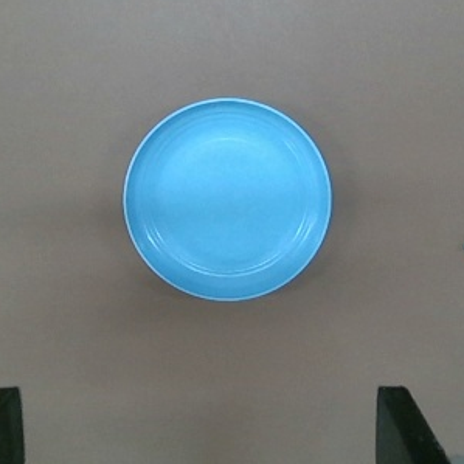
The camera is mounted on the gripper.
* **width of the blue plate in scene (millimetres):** 197
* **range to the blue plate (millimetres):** 588
